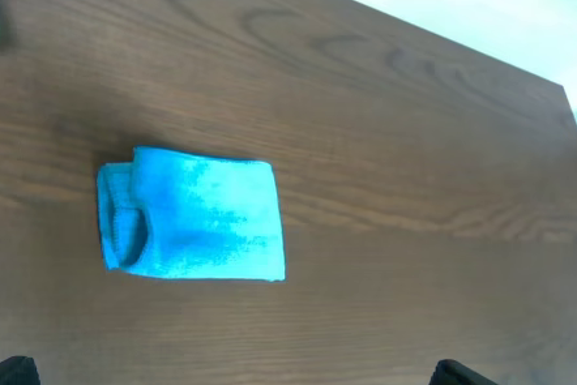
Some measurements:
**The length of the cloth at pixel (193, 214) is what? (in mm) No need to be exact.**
about 158 mm

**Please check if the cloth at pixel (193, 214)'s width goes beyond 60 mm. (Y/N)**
Y

